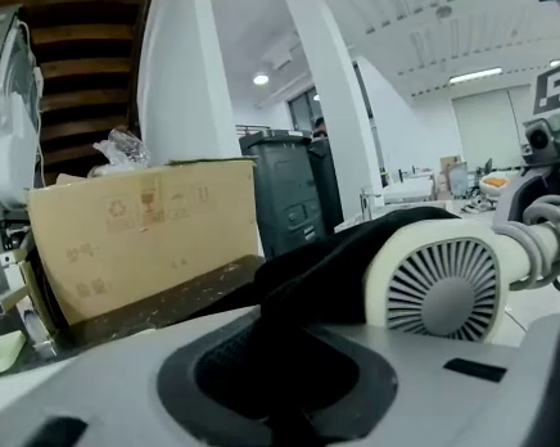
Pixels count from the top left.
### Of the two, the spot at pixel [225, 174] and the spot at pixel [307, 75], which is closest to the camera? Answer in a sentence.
Comparing how far the spot at pixel [225, 174] and the spot at pixel [307, 75] are from the camera, the nearer is the spot at pixel [225, 174].

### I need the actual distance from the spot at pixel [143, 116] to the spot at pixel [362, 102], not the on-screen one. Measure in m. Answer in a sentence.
The distance of the spot at pixel [143, 116] from the spot at pixel [362, 102] is about 2.07 m.

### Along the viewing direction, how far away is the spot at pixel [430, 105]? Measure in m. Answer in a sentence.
From the lens, the spot at pixel [430, 105] is about 3.55 m away.

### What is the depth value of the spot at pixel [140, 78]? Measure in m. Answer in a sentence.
From the viewpoint of this photo, the spot at pixel [140, 78] is 1.24 m away.

